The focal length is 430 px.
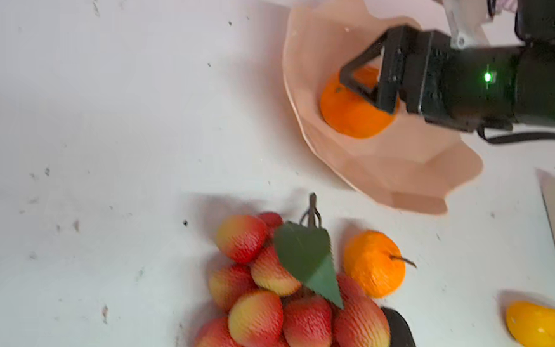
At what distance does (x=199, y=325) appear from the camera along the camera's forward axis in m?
0.333

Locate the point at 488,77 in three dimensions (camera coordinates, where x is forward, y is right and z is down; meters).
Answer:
(0.332, 0.158, -0.069)

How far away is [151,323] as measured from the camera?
1.037 feet

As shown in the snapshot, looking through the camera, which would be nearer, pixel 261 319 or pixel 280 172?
pixel 261 319

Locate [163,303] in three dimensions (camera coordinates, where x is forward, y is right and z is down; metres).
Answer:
(0.326, -0.088, 0.092)

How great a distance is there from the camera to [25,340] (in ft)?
0.898

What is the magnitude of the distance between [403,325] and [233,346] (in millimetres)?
159

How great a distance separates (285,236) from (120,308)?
13.0 cm

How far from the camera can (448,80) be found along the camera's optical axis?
357mm

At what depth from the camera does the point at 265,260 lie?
1.035 ft

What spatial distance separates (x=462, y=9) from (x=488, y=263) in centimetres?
28.4

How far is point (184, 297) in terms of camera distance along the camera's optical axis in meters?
0.335

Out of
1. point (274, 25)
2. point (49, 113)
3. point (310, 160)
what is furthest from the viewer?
point (274, 25)

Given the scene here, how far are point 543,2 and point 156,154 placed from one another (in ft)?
0.983

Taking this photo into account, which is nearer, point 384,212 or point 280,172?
point 280,172

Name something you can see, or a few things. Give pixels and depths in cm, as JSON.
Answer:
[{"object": "round plastic orange", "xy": [352, 115], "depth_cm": 43.7}]

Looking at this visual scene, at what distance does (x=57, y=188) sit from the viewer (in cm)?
31.5

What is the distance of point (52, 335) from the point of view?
0.925ft
